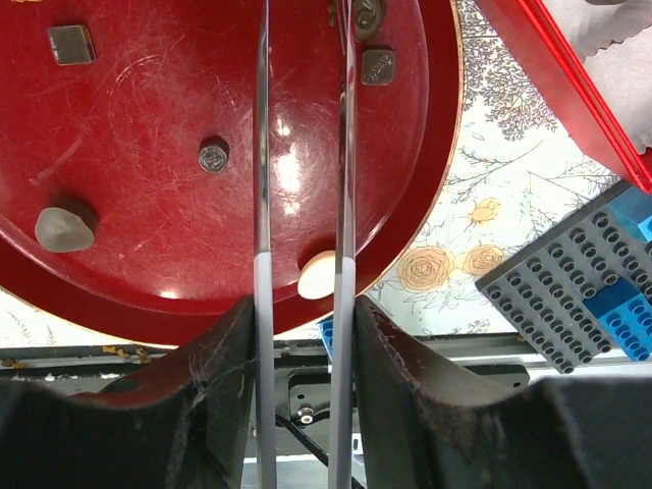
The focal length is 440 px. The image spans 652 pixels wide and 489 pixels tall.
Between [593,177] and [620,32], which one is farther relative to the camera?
[593,177]

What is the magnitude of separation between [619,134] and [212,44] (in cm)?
19.8

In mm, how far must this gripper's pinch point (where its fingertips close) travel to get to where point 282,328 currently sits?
158

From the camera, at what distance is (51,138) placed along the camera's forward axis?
23.9 centimetres

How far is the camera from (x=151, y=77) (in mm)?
227

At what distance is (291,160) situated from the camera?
259mm

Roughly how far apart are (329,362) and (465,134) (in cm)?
20.1

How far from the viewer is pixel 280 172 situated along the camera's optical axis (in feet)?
0.862

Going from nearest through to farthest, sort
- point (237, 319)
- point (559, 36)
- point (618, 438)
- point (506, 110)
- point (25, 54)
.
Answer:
point (618, 438) < point (237, 319) < point (559, 36) < point (25, 54) < point (506, 110)

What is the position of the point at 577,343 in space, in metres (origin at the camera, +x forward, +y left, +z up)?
(0.349, -0.196, -0.078)

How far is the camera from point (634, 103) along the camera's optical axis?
0.257 meters

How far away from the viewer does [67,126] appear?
23.6 centimetres

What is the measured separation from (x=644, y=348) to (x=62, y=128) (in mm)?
416

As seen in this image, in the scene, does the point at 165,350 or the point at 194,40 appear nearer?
the point at 194,40

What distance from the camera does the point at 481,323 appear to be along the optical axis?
34.7cm

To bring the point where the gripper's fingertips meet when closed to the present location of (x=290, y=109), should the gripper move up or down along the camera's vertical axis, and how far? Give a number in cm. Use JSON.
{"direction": "up", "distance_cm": 9.4}

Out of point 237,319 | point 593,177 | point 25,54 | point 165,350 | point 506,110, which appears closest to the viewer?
point 237,319

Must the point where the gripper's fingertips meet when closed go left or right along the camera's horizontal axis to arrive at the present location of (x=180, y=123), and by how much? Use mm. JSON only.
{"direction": "left", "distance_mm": 73}

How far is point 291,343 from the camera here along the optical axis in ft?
1.167

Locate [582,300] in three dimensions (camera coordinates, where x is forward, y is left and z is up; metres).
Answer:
(0.328, -0.187, -0.041)

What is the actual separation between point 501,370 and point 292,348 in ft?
0.572

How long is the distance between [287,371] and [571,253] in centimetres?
22.6

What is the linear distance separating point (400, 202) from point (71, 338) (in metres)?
0.263

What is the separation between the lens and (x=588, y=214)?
0.291 m

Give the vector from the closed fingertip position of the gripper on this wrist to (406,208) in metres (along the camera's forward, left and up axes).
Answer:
(0.122, -0.056, 0.042)

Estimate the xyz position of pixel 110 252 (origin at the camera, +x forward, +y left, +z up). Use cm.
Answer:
(28.1, 14.1, -0.5)
